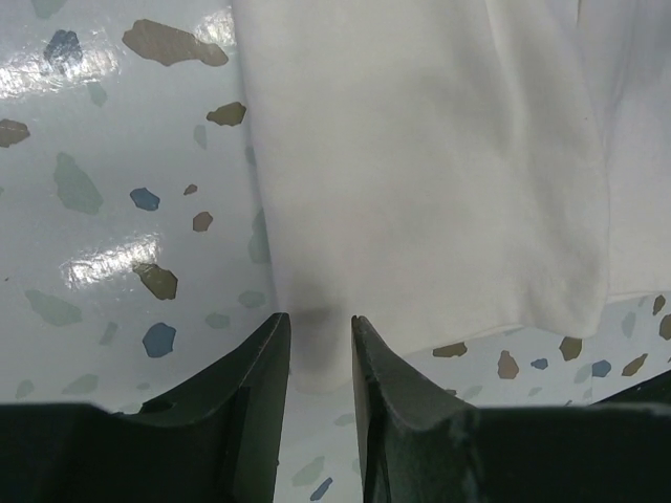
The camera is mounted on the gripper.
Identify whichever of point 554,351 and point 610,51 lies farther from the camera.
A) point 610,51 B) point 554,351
B) point 554,351
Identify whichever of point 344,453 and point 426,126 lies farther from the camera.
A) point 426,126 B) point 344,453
B) point 344,453
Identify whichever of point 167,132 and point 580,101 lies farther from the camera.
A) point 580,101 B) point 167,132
A) point 580,101
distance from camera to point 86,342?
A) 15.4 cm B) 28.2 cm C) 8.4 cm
A) 15.4 cm
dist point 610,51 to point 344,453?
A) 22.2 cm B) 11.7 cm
A) 22.2 cm
